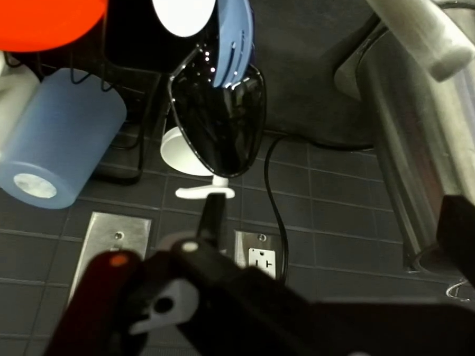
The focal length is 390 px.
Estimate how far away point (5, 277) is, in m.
0.365
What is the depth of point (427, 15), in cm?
13.4
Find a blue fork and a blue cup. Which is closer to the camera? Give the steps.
Blue fork: pixel (236, 27), depth ~ 19.9 cm
Blue cup: pixel (74, 116), depth ~ 36.8 cm
Compare the depths: 19.9 < 36.8
Closer: blue fork
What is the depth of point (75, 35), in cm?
31.0
